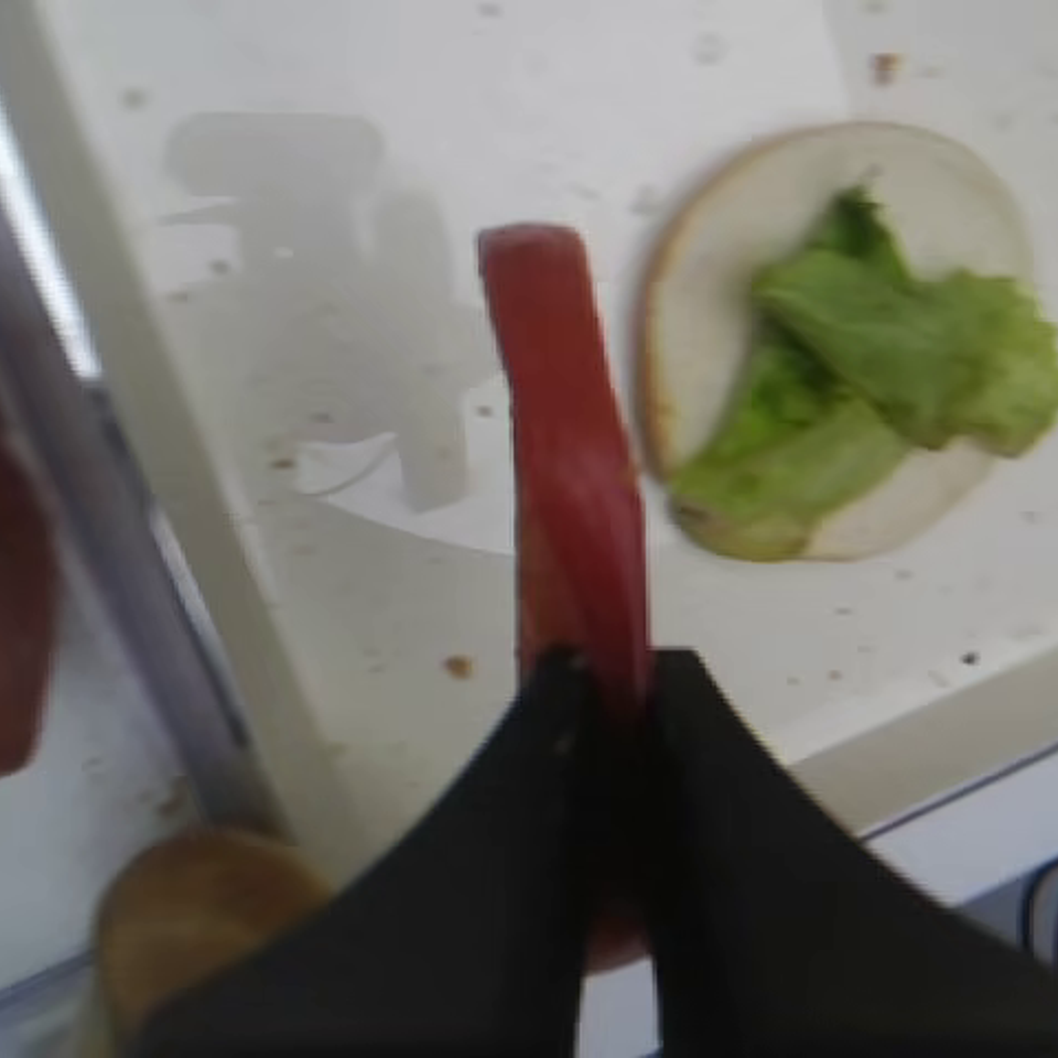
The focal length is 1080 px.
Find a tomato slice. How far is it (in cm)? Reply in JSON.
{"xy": [578, 490], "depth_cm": 10.7}
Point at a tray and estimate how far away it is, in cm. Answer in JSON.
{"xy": [270, 181], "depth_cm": 20.4}
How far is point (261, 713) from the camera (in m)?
0.231
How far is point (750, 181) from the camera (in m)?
0.217
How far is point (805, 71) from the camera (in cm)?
22.5
